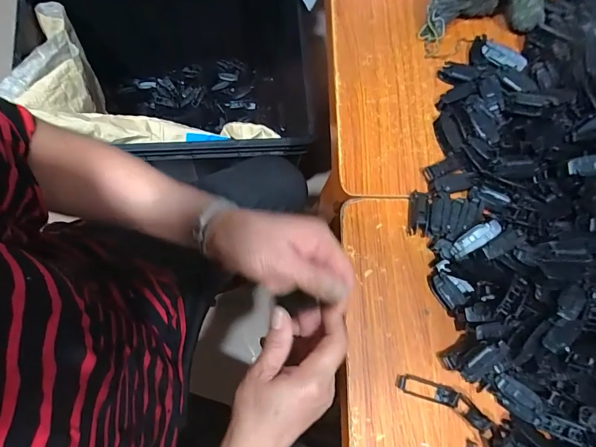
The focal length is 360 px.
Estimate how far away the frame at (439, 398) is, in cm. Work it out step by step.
Edge pixels: (400, 375), (495, 427)
Physical size ≈ 10.6 cm
Size in the image = sqrt((495 - 400)^2 + (427 - 375)^2) = 108 px
Distance from the camera = focal length * physical size / size in the image = 360 * 10.6 / 108 = 35.3 cm
